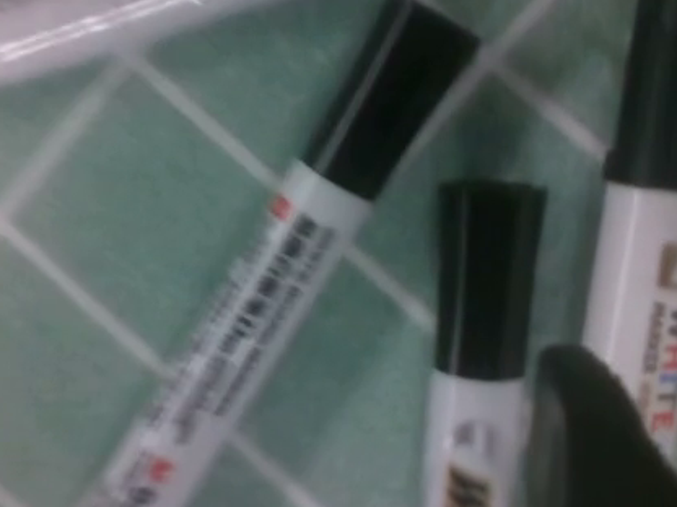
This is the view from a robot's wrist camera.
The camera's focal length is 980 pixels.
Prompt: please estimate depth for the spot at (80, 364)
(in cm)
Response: 18.6

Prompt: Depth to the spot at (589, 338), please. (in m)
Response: 0.166

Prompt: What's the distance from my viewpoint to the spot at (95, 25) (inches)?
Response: 6.1

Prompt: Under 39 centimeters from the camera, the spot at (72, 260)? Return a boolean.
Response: true

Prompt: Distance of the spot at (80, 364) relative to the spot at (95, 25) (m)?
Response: 0.067

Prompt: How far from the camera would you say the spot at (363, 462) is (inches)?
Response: 7.2

